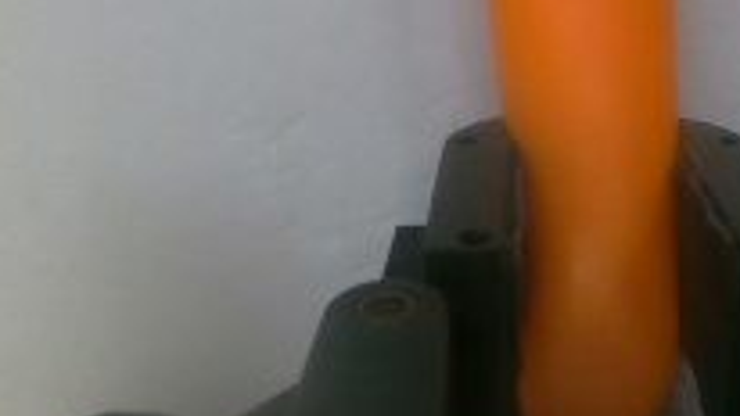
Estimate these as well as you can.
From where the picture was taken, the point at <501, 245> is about 6.8 cm away.
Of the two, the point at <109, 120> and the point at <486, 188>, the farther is the point at <109, 120>.
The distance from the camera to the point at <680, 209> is 7.9 cm.
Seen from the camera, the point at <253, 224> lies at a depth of 11.7 cm.
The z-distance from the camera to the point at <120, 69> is 12.6 cm.
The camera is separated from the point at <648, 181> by 7.9 cm.
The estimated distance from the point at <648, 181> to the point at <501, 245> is 2.2 cm.
